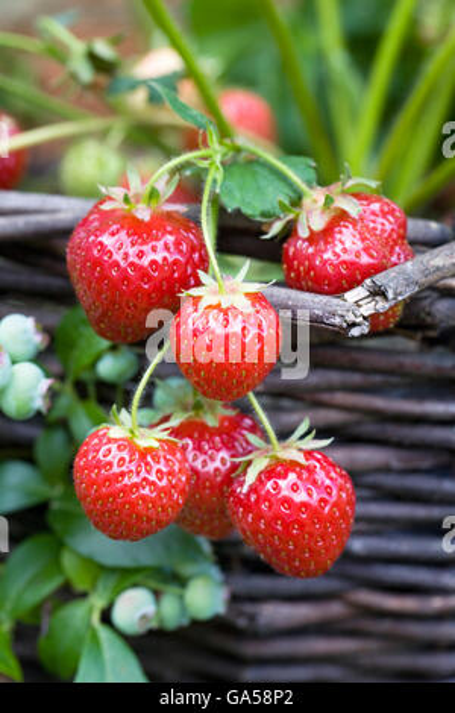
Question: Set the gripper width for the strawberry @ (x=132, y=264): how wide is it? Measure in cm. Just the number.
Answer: 3.4

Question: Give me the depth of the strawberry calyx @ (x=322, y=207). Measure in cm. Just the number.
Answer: 31.7

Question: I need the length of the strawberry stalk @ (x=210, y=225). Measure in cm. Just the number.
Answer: 3.2

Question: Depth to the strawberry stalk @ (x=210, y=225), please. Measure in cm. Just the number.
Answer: 31.0

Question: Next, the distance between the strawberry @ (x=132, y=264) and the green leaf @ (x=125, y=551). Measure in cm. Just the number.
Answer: 9.8

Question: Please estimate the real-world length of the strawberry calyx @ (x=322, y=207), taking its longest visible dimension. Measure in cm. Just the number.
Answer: 3.1

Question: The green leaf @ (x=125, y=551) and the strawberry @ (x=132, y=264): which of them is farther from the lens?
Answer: green leaf

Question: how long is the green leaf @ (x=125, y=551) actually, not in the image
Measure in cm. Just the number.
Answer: 4.7

